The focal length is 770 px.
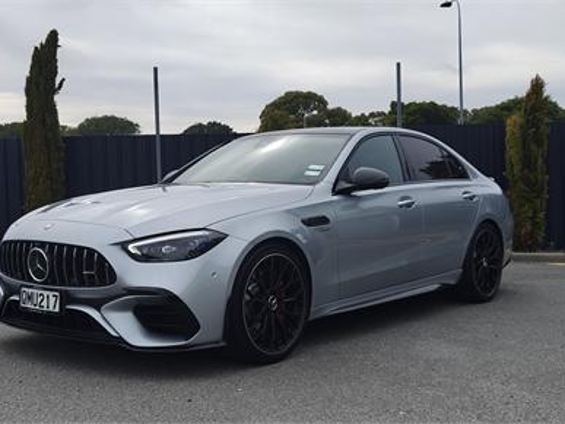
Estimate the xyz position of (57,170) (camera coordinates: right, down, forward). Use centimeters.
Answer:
(-316, -58, 1074)

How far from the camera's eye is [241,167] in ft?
18.3

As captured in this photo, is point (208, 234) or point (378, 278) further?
point (378, 278)

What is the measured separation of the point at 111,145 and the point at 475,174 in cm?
604

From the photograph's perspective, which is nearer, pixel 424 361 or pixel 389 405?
pixel 389 405

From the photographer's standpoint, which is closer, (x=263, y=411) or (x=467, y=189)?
(x=263, y=411)

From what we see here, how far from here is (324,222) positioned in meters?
4.89

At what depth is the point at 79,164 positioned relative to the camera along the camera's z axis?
441 inches

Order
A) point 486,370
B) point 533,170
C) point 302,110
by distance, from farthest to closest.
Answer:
point 302,110, point 533,170, point 486,370

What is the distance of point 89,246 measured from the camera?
4146mm

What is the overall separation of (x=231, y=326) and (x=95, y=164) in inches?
294

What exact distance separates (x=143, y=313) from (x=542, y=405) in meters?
2.07

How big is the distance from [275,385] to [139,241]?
3.46 feet

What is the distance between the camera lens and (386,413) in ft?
11.8

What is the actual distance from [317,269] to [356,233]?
0.48 metres

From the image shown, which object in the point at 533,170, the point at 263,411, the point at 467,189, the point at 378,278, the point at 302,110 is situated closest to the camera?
the point at 263,411

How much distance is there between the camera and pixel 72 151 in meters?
11.2

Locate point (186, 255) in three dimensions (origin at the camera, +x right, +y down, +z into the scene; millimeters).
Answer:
(-518, 232, 4124)

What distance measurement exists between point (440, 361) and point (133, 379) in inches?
70.3

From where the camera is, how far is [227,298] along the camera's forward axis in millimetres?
4198

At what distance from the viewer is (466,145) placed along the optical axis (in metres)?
11.3

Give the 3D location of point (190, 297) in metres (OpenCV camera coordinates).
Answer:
(-0.49, 0.45, 4.05)

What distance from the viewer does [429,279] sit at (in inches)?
235
